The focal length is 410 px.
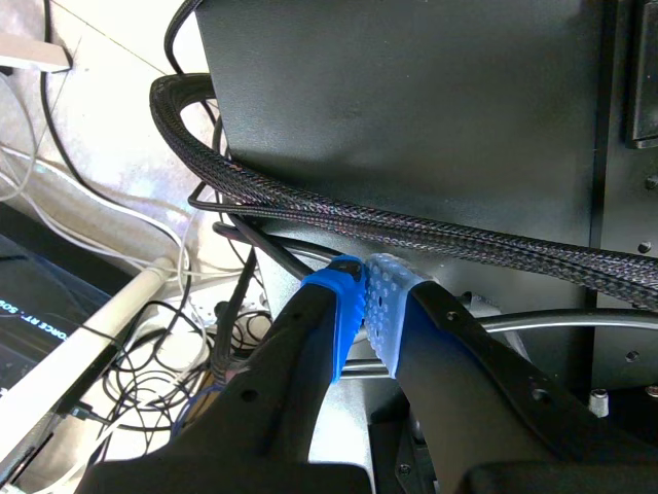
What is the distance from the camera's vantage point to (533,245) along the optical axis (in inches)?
4.65

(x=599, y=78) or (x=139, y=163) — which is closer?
(x=599, y=78)

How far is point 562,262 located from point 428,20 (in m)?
0.095

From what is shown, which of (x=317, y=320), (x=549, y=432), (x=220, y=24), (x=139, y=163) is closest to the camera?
(x=549, y=432)

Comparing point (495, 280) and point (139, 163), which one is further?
point (139, 163)

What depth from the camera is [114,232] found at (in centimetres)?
97.2

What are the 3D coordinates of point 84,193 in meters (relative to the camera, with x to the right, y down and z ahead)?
(-0.578, -0.141, 0.936)

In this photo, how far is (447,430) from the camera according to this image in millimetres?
90

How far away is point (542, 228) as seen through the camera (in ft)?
0.565

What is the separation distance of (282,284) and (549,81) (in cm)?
13.3

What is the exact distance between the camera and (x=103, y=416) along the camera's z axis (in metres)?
1.123

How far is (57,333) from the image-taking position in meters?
0.889

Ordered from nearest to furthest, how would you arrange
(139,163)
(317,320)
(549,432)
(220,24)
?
1. (549,432)
2. (317,320)
3. (220,24)
4. (139,163)

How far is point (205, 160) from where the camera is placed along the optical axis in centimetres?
14.2

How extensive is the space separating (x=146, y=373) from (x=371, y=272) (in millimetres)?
1127

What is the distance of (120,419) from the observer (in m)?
1.119

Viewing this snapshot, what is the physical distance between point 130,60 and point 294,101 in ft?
2.760

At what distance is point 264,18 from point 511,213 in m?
0.123

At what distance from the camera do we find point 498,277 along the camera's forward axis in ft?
0.580

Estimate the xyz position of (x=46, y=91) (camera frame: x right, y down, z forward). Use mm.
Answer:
(-601, -344, 841)

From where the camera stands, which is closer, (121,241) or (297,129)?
(297,129)

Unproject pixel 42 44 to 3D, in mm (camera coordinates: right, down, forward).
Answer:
(-562, -407, 777)
